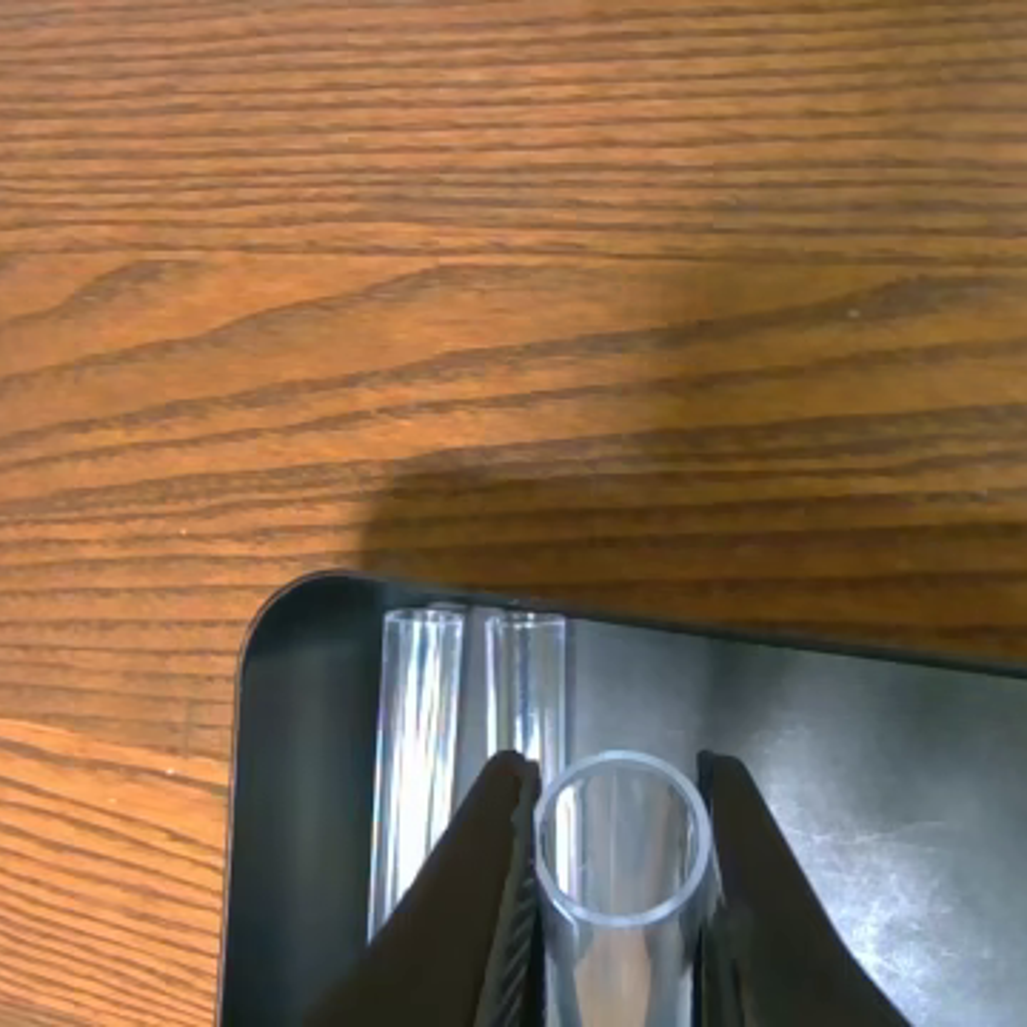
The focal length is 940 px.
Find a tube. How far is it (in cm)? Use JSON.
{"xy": [423, 631], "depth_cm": 20.6}
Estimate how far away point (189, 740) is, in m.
0.23
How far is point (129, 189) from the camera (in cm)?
23.6
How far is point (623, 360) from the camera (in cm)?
20.1
